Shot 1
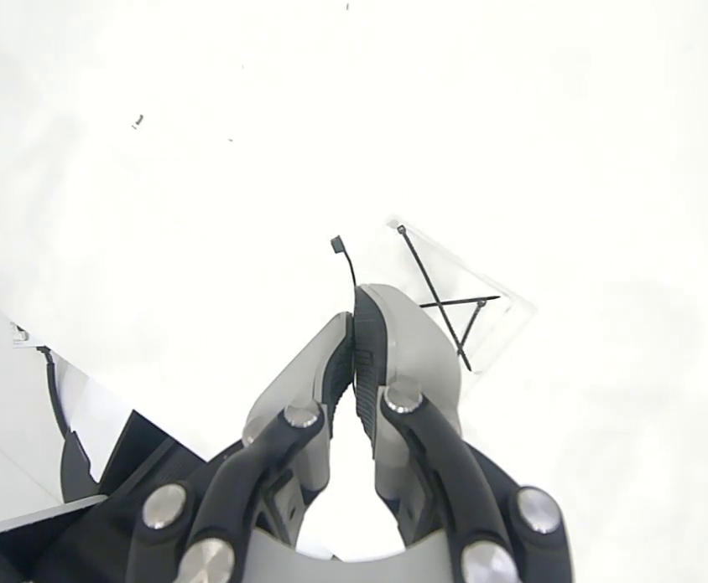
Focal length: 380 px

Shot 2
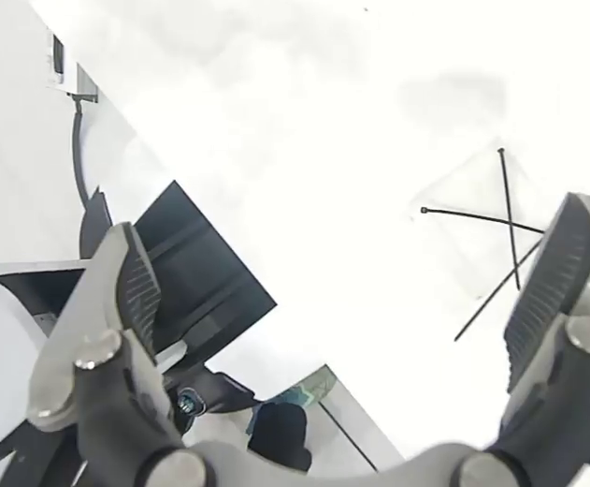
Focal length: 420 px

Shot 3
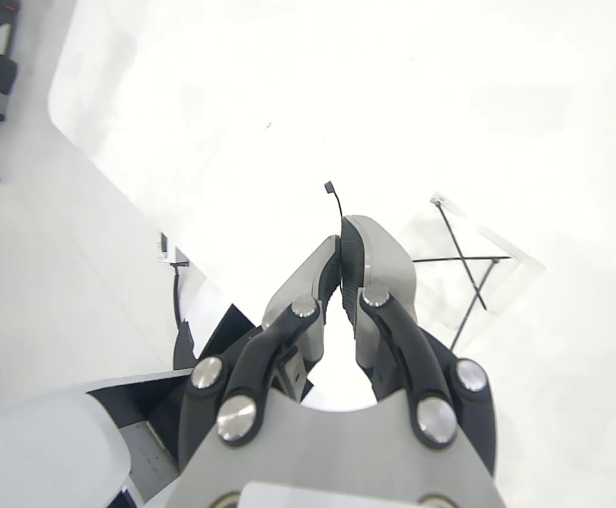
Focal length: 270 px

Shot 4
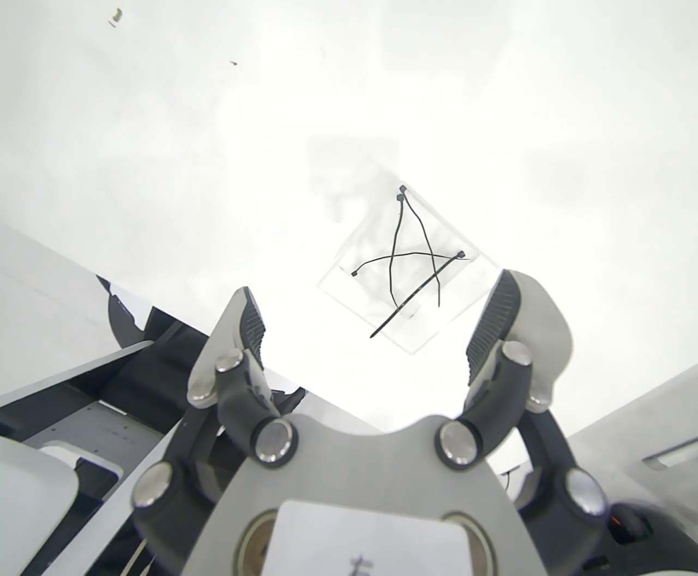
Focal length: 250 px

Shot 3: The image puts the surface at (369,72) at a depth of 24.2 cm.
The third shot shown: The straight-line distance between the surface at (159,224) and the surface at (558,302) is 47.5 cm.
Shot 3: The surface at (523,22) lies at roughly 17.7 cm from the camera.
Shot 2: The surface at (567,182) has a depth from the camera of 25.2 cm.
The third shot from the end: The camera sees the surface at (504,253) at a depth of 28.6 cm.
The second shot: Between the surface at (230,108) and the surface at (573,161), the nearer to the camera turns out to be the surface at (573,161).
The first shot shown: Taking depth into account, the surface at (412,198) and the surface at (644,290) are 14.2 cm apart.
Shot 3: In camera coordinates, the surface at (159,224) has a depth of 41.4 cm.
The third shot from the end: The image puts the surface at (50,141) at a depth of 146.9 cm.
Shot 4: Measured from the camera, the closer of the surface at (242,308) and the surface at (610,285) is the surface at (242,308).
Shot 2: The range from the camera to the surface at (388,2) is 26.7 cm.
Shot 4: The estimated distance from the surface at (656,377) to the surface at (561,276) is 15.0 cm.
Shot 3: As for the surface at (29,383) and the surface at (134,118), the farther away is the surface at (29,383).
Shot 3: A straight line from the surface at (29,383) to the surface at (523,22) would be 309.5 cm long.
